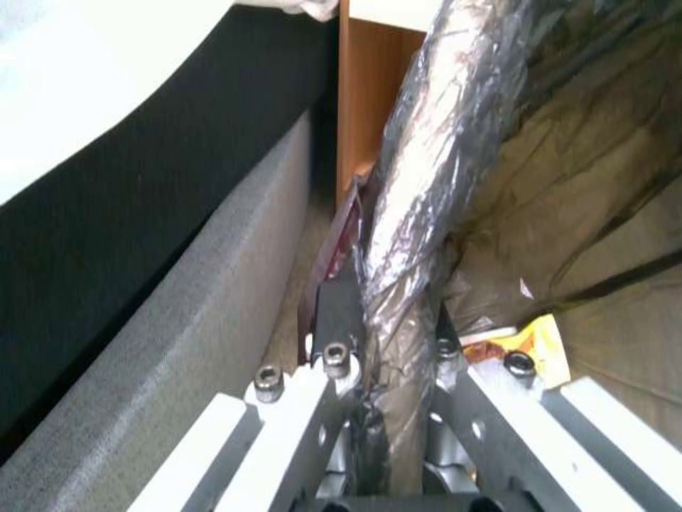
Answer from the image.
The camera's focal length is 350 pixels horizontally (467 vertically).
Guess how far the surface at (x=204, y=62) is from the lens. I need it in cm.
Maybe 27.1 cm.
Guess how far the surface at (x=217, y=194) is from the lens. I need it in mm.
The surface at (x=217, y=194) sits about 341 mm away.
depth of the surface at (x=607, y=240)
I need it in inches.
The surface at (x=607, y=240) sits about 9.2 in away.
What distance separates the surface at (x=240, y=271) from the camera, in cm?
Close to 34.8 cm.
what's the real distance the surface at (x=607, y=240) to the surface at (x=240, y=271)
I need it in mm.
Around 305 mm, point to point.
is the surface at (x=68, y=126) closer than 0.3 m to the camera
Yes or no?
yes
